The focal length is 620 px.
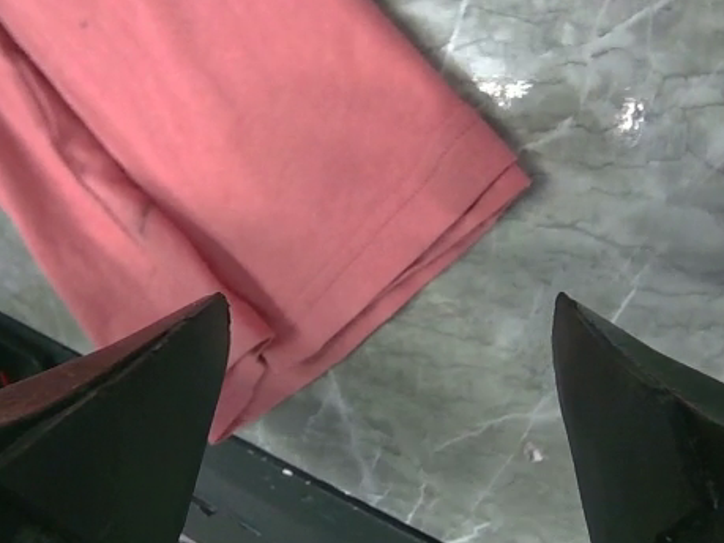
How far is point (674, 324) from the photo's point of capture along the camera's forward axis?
16.3cm

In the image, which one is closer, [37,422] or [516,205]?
[37,422]

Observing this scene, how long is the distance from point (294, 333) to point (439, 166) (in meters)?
0.105

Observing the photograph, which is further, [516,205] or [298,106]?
[298,106]

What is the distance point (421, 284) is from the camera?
0.685 feet

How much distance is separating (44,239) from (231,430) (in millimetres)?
132

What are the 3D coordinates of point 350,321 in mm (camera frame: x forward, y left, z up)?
(236, 4, -18)

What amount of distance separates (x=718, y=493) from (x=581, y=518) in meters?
0.170

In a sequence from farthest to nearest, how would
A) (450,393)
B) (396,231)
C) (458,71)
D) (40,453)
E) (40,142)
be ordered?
1. (40,142)
2. (450,393)
3. (396,231)
4. (458,71)
5. (40,453)

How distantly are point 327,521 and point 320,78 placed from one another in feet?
0.737

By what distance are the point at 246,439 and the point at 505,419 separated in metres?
0.165

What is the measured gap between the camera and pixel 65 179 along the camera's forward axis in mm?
298

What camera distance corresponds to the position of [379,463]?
0.901 ft

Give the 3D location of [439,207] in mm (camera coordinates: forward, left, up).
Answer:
(181, -23, 19)

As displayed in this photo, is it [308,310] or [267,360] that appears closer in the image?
[308,310]

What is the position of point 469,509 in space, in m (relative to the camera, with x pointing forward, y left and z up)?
(0.253, -0.044, -0.096)

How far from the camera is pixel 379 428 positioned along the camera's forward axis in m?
0.263

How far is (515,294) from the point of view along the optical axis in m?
0.190

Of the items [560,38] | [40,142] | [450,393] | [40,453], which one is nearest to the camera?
[40,453]

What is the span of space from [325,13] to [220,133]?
7.3cm

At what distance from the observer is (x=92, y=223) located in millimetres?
310

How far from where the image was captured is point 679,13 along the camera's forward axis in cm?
12.9

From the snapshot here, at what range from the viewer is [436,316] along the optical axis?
8.46 inches
